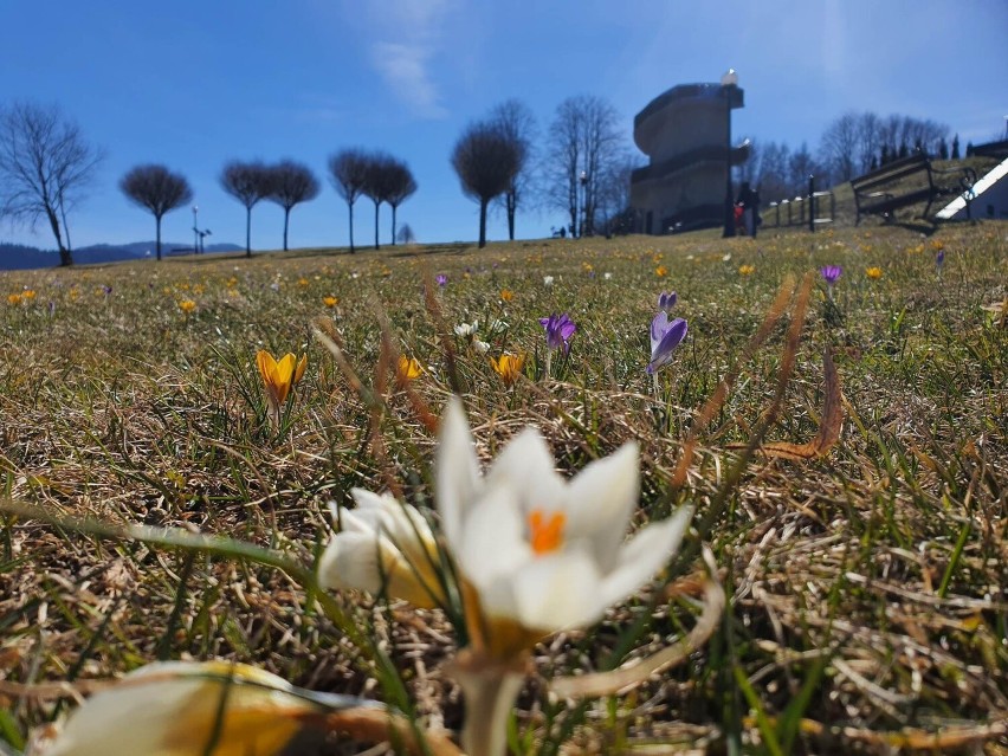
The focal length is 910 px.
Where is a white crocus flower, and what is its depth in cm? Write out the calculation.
Position in the image: (543, 537)
Opposite edges: (437, 490), (647, 580)
Apparent size = sqrt((647 - 437)^2 + (580 - 490)^2) = 228 px
Physical size ≈ 4.5 cm
Depth = focal length * physical size / apparent size = 910 * 4.5 / 228 = 18.0 cm
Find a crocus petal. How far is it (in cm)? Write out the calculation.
Position in the image: (456, 470)
Opposite edges: (453, 548), (456, 396)
Apparent size = sqrt((456 - 453)^2 + (548 - 396)^2) = 152 px
Physical size ≈ 3.0 cm
Depth = focal length * physical size / apparent size = 910 * 3.0 / 152 = 18.0 cm
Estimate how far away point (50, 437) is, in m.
0.200
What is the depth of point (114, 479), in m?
0.196
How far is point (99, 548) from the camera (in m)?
0.190
